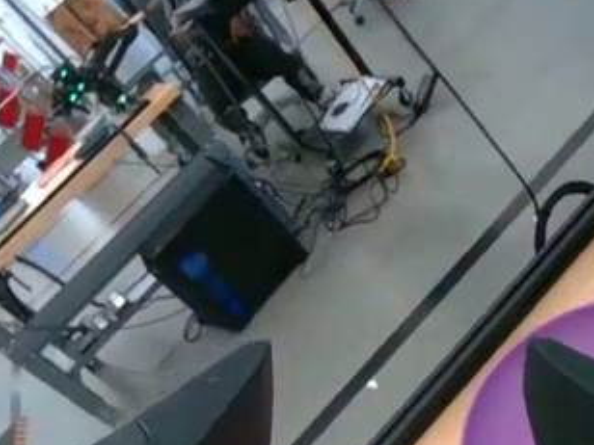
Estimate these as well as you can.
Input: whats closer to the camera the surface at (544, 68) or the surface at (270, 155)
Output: The surface at (544, 68).
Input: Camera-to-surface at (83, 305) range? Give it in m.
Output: Around 2.90 metres.
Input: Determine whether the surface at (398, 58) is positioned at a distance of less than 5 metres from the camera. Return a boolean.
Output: True
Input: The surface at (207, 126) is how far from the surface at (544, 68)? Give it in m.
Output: Around 1.61 metres.
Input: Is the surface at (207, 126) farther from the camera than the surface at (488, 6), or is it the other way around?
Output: The surface at (488, 6).
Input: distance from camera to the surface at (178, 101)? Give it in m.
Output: Around 2.96 metres.
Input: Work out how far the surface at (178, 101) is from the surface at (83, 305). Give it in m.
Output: Around 1.03 metres.
